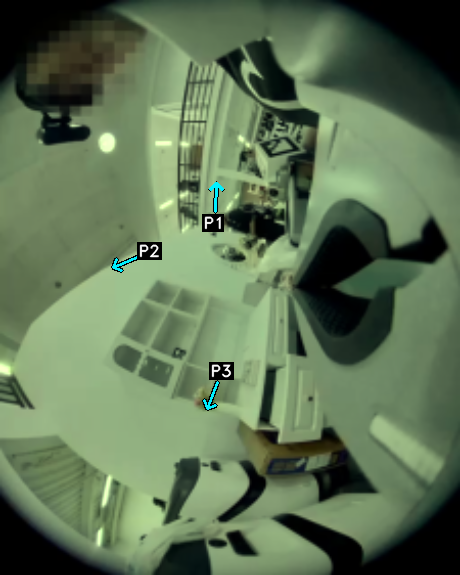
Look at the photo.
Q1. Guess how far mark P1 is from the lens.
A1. Approx. 3.81 m

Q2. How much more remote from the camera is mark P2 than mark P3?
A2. Approx. 0.99 m

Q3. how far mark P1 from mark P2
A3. Approx. 3.97 m

